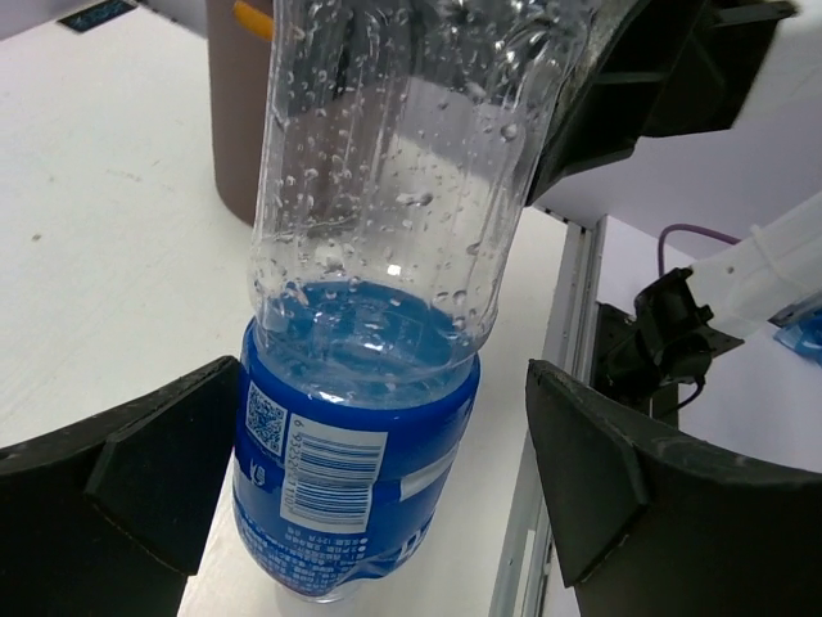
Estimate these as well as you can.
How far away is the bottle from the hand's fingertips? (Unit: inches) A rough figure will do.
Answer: 3
